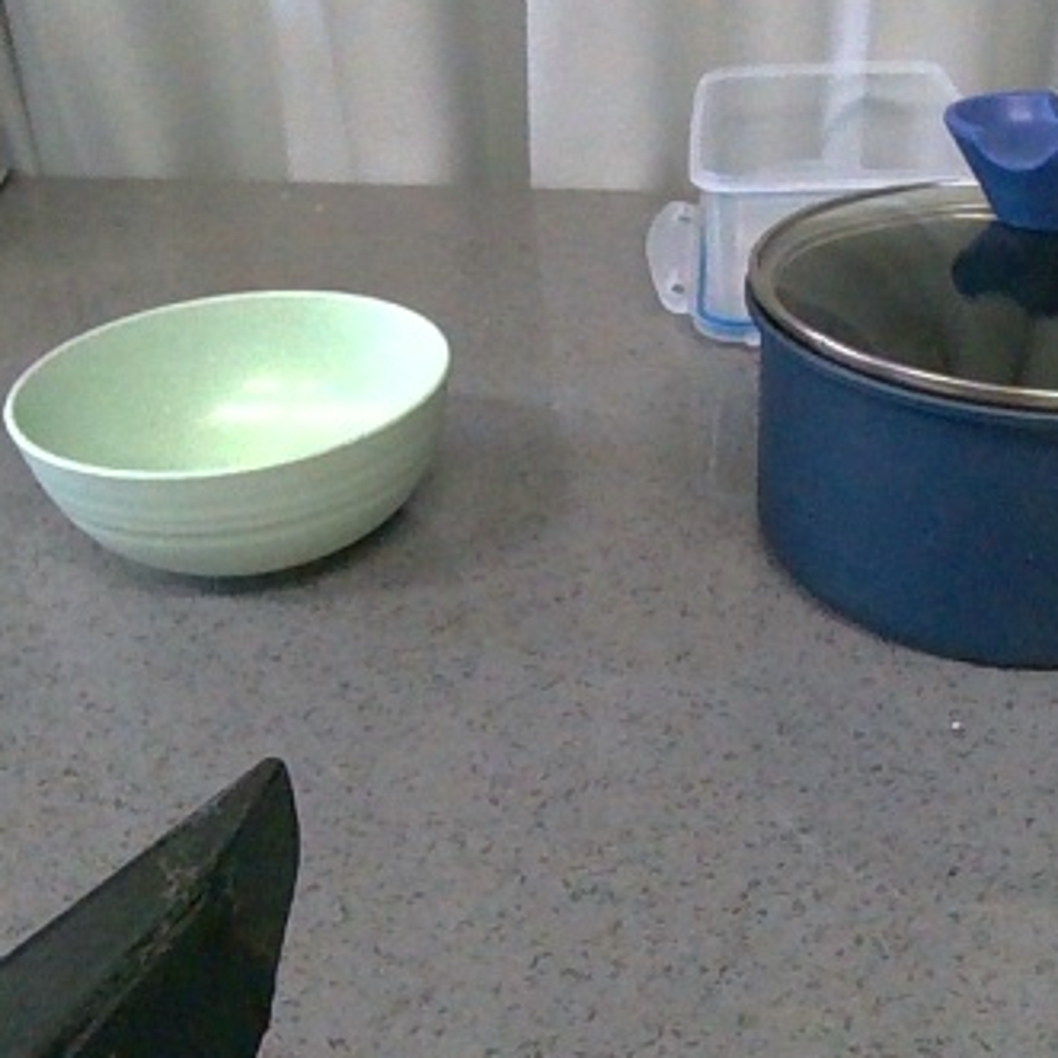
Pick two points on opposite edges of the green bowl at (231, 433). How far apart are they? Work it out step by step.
True size ~ 12.4 cm
Opposite edges: (7, 433), (436, 433)
Apparent size = 436 - 7 = 429 px
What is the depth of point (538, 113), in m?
0.73
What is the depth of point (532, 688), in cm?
35.6
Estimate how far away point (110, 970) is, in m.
0.07
